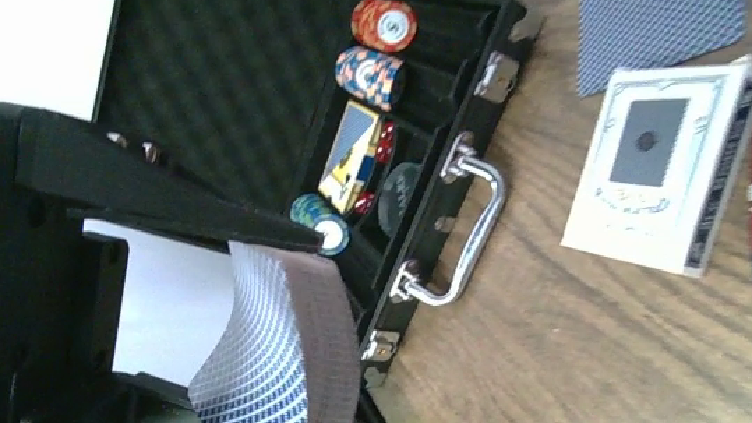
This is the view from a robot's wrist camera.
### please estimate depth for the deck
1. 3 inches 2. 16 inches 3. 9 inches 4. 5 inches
4

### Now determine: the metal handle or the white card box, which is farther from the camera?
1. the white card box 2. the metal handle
2

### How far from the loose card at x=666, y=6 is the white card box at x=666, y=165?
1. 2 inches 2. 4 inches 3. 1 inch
2

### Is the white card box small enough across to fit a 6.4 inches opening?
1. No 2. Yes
2

